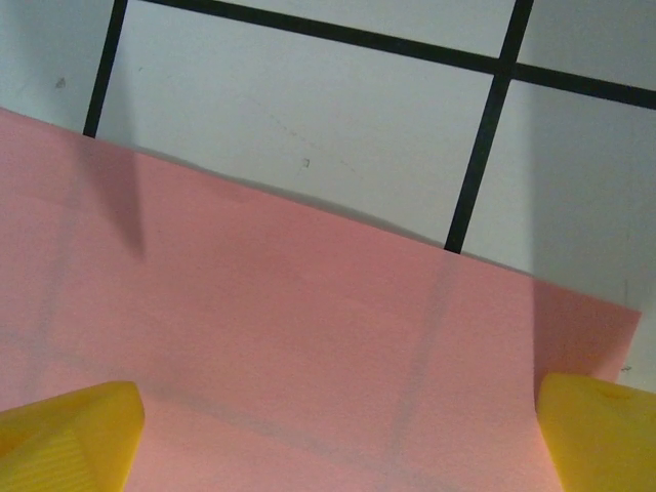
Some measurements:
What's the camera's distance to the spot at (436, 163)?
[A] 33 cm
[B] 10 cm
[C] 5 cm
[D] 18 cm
B
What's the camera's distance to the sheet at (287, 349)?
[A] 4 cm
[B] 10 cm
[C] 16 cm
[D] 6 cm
B
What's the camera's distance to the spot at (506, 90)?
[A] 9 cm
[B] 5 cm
A
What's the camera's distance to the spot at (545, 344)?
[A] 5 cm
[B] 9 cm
B
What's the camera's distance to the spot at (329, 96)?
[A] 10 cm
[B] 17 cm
A
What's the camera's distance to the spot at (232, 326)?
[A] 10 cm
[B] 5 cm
A
